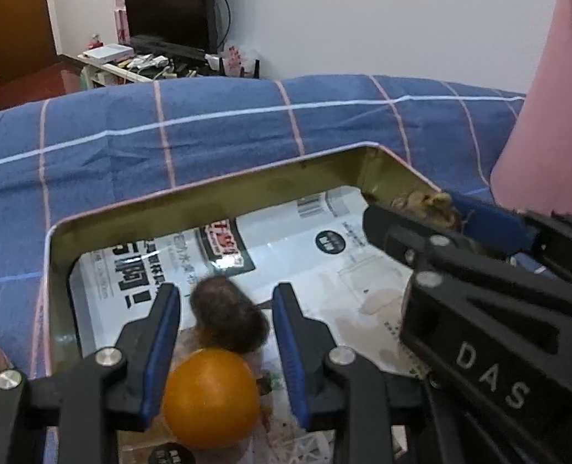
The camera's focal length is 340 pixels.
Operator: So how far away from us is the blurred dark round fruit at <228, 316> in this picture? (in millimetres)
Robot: about 108 mm
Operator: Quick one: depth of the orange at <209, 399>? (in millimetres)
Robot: about 103 mm
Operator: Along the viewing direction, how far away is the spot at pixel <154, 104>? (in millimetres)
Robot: about 207 mm
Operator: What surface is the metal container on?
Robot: It is on a blue cloth with white and pinkish stripes.
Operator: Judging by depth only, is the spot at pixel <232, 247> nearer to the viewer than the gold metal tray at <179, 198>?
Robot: no
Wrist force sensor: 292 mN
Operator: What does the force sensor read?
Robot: 292 mN
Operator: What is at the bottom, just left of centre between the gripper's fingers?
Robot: It is a round orange fruit.
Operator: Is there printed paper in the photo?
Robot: Yes, there is.
